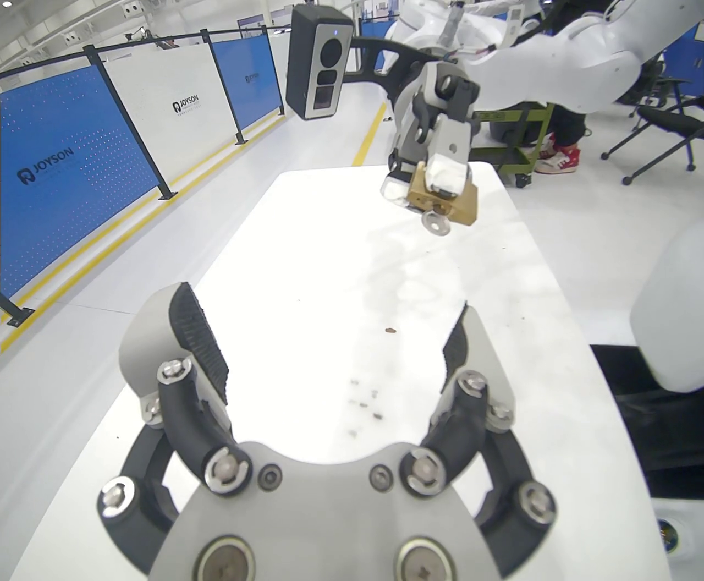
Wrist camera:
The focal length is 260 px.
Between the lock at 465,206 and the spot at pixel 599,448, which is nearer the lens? The lock at 465,206 is closer to the camera.
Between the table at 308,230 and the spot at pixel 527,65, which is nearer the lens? The spot at pixel 527,65 is closer to the camera.
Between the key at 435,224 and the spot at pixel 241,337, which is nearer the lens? The key at 435,224 is closer to the camera.
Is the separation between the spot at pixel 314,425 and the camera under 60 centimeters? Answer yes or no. Yes
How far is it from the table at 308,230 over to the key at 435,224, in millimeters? 428 millimeters
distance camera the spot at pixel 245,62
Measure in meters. I'd estimate 3.114 meters.
